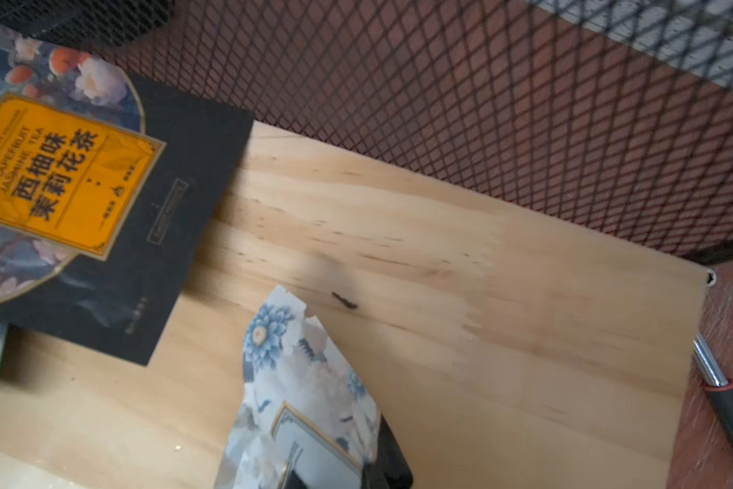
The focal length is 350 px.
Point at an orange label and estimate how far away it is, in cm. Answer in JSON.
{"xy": [53, 171], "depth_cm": 10.3}
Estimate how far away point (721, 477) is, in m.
0.256
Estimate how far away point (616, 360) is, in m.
0.102
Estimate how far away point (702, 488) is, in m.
0.256
